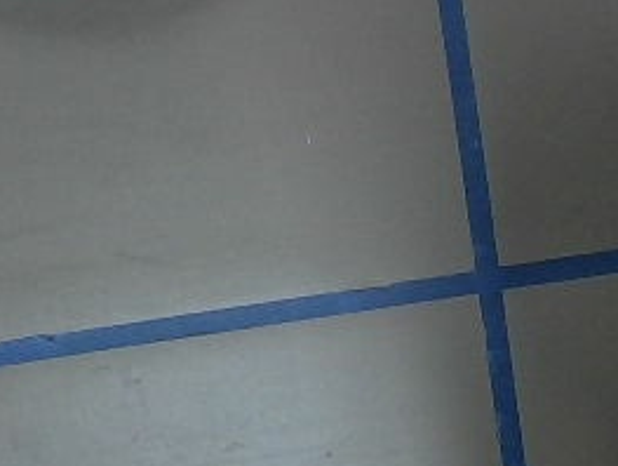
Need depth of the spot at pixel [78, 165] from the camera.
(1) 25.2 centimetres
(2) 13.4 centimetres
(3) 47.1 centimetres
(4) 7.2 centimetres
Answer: 3
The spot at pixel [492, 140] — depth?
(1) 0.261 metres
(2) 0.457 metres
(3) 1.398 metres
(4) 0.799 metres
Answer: 2
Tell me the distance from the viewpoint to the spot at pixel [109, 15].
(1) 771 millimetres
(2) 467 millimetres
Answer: 2
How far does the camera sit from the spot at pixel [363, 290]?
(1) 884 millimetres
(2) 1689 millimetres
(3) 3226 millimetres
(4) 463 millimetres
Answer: 4
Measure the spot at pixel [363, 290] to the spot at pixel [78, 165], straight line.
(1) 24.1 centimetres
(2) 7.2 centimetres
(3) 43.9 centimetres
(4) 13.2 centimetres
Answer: 4
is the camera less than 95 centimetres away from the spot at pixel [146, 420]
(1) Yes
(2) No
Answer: 1
